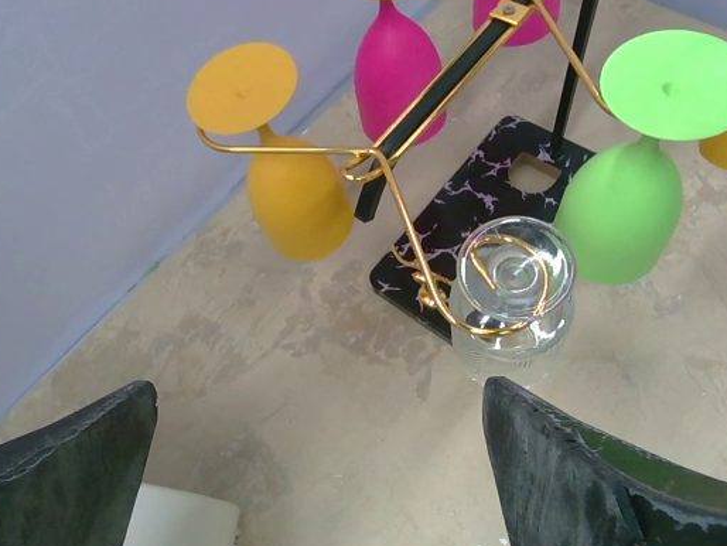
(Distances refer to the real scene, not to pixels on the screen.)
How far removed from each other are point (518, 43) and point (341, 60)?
27.3cm

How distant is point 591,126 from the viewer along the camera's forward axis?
0.641 meters

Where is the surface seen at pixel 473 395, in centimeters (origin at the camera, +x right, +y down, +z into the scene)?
(10.5, 11.7, 52.5)

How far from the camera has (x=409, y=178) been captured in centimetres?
64.8

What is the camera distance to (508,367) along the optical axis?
0.307 m

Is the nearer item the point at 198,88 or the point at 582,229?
the point at 198,88

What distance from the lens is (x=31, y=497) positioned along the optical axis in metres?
0.086

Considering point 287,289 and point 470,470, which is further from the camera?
point 287,289

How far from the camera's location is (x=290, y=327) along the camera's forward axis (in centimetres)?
58.6

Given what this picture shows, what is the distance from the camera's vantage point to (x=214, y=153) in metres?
0.650

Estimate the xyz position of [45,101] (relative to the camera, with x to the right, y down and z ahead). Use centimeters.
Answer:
(-27.6, -14.9, 47.4)

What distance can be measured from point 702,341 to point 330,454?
366 millimetres

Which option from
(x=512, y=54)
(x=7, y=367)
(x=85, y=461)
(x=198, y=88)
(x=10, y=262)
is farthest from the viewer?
(x=512, y=54)

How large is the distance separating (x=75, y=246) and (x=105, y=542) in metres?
0.527

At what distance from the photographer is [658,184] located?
0.351 m

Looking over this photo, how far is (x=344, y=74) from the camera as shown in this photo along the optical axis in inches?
29.45

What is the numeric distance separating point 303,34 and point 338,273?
29.0 centimetres

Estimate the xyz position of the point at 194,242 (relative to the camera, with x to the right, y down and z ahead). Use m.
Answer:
(-0.202, -0.036, 0.655)

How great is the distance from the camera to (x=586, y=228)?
0.388m

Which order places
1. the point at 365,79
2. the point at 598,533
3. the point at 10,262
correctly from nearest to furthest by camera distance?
the point at 598,533 → the point at 365,79 → the point at 10,262

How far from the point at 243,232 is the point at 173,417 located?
0.738ft

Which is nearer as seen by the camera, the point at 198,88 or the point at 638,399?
the point at 198,88

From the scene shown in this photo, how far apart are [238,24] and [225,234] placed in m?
0.228
